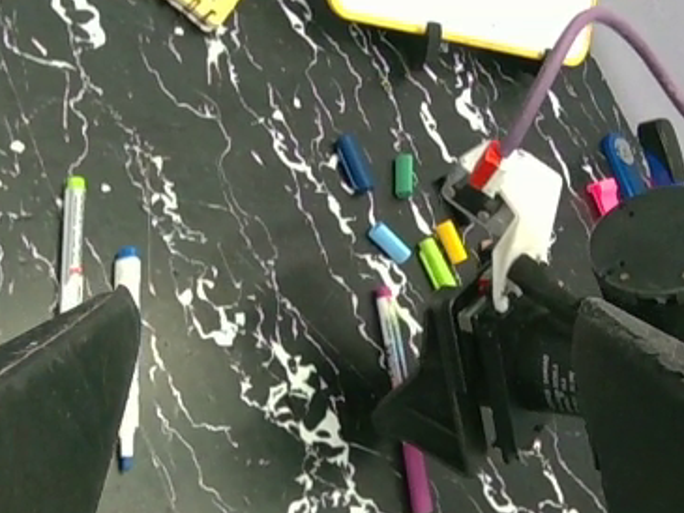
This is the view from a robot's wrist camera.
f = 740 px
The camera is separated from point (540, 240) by 36.6 cm.
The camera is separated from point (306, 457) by 41.7 cm.
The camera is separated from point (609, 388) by 12.5 cm.
